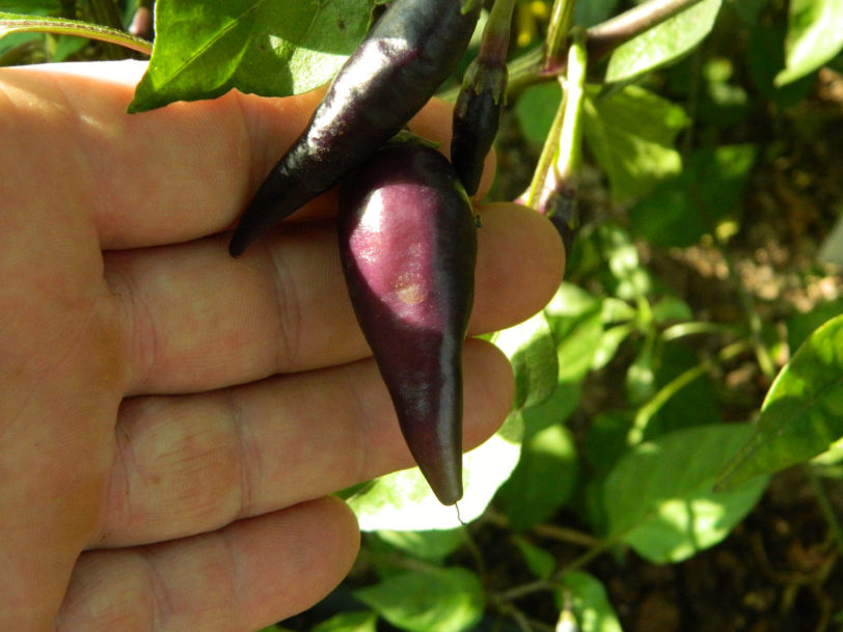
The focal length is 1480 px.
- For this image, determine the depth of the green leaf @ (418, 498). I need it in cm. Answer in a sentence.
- The camera sees the green leaf @ (418, 498) at a depth of 30.3 cm.
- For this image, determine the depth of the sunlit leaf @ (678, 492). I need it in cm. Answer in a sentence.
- The camera sees the sunlit leaf @ (678, 492) at a depth of 36.9 cm.
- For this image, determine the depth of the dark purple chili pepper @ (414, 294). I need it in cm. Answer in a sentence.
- The camera sees the dark purple chili pepper @ (414, 294) at a depth of 25.0 cm.
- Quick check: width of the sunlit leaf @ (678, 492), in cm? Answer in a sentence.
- The real-world width of the sunlit leaf @ (678, 492) is close to 3.0 cm.
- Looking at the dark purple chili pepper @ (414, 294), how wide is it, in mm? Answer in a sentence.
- A grasp on the dark purple chili pepper @ (414, 294) requires a jaw opening of about 21 mm.
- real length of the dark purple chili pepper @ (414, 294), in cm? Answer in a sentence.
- Judging from the image, the dark purple chili pepper @ (414, 294) is about 6.2 cm long.
